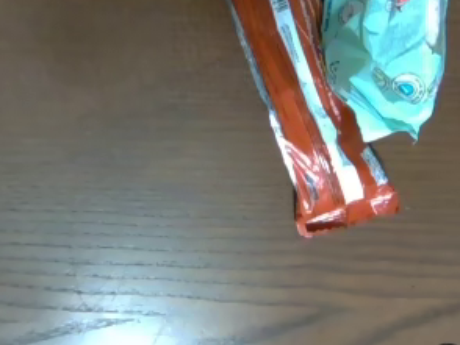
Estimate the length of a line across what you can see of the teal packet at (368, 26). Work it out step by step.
Actual span ~ 4.8 cm
Endpoints: (323, 26), (445, 26)
Apparent span = 445 - 323 = 122 px
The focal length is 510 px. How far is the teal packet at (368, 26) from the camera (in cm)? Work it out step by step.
Depth = focal length * actual span / apparent span = 510 * 4.8 / 122 = 20.1 cm
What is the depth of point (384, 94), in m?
0.207
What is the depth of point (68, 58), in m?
0.239
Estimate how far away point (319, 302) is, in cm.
28.0
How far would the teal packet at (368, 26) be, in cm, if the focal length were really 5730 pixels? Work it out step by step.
Depth = focal length * actual span / apparent span = 5730 * 4.8 / 122 = 225.4 cm
